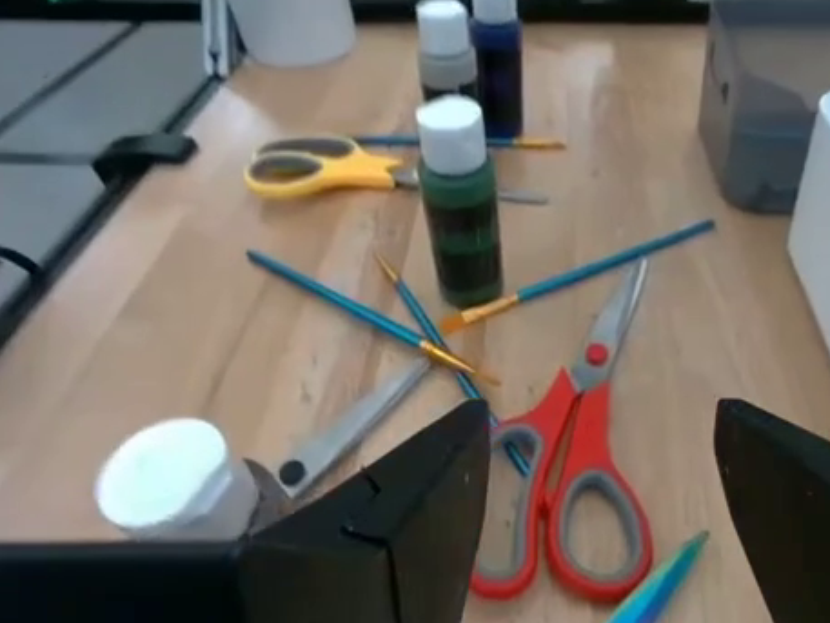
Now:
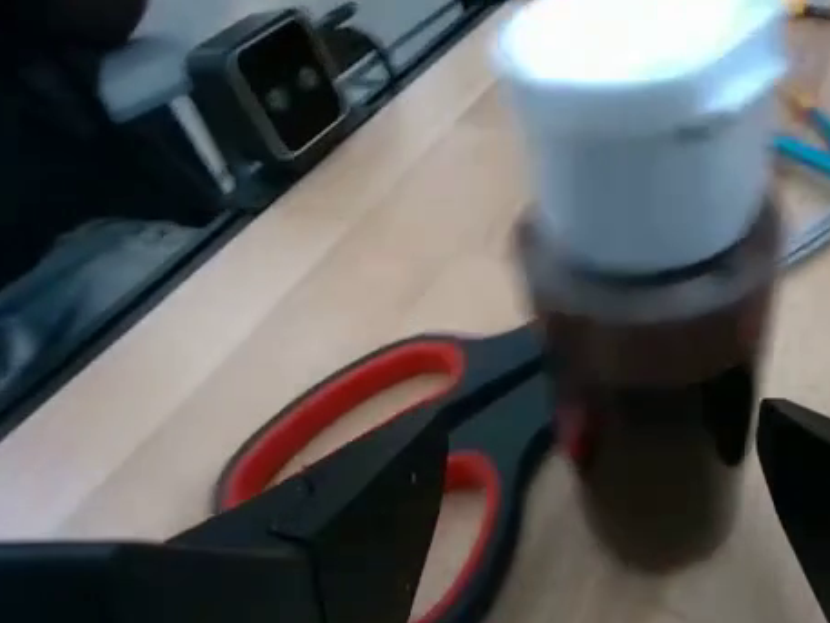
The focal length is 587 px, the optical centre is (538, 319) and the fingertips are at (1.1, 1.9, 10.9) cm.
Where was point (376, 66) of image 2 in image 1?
[14, 274]
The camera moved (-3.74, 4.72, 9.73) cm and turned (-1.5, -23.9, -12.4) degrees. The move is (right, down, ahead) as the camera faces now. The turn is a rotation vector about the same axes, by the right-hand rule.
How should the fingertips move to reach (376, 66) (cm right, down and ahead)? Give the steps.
In image 1: (14, 274)
Lens distortion: small
Without the rotation = (14, 274) rotated by (1.5, 23.9, 12.4) degrees = (364, 205)
Shift in y = 205 − 66 = 139 px
Pixels from centre = 205 − 319 = -114 px
Depth = (focal length × move down − pixels from centre × move ahead) / shift = (587 × 4.72 − (-114) × 9.73) / 139 = (2770.64 − (-1109.22)) / 139 = 3879.86 / 139 = 27.9 cm
Right of the camera = (x − centre x) × depth / focal length = (376 − 538) × 27.9 / 587 = -7.7 cm
Down from the camera = (y − centre y) × depth / focal length = (66 − 319) × 27.9 / 587 = -12.0 cm
Offset = (right, down, depth) − fingertips = (-7.7, -12.0, 27.9) − (1.1, 1.9, 10.9) = (-8.8, -13.9, 17.0) cm
Is that point where the fingertips would close? no
